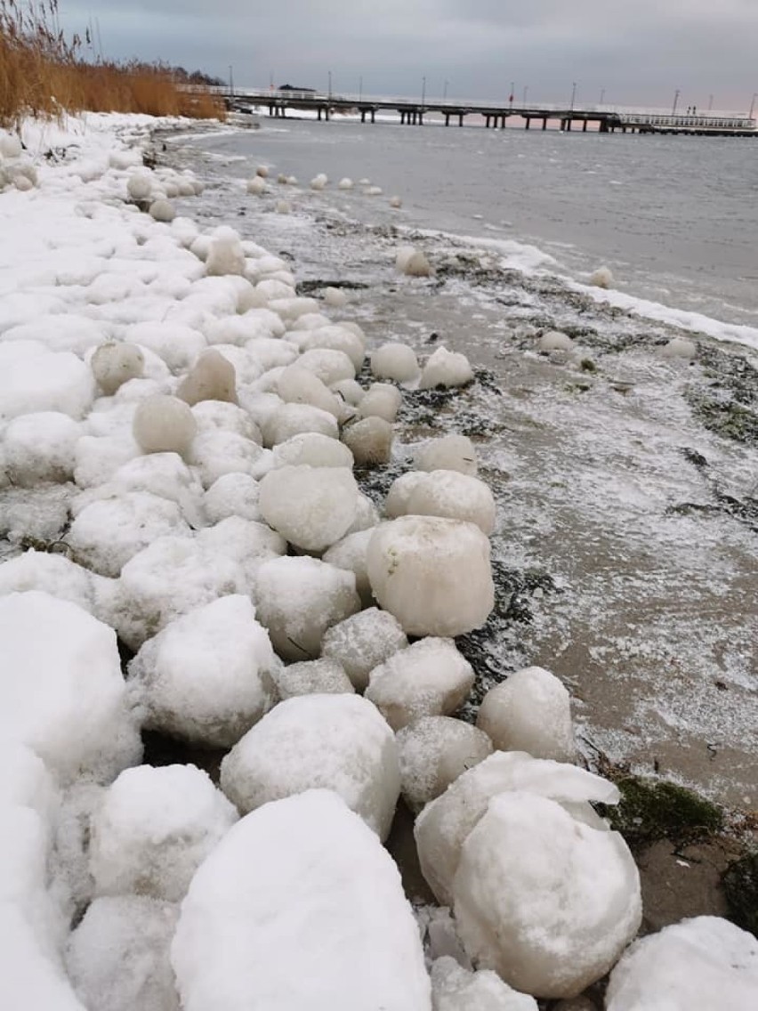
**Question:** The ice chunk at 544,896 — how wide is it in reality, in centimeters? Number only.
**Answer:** 25.0

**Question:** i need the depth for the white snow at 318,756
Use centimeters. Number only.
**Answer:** 155.3

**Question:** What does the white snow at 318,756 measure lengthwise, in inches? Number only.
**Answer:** 9.8

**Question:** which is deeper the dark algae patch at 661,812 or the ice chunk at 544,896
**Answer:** dark algae patch

